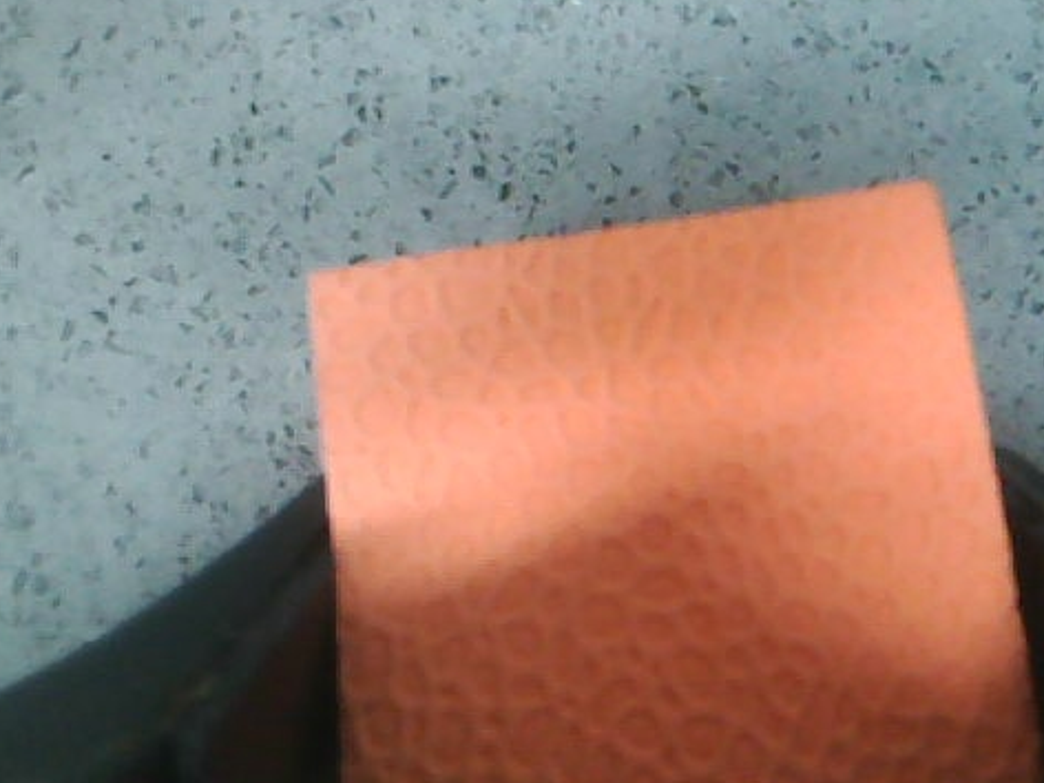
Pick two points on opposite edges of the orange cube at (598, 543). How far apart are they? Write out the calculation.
Actual size ≈ 5.8 cm
Opposite edges: (336, 561), (1002, 516)
Size in the image = √((1002 − 336)² + (561 − 516)²) = 668 px
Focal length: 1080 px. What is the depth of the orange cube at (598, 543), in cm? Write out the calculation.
Depth = focal length × actual size ÷ size in the image = 1080 × 5.8 ÷ 668 = 9.4 cm
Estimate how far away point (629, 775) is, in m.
0.090
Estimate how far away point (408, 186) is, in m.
0.166
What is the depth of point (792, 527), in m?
0.095
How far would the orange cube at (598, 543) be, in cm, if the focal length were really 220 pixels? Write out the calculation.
Depth = focal length × actual size ÷ size in the image = 220 × 5.8 ÷ 668 = 1.9 cm
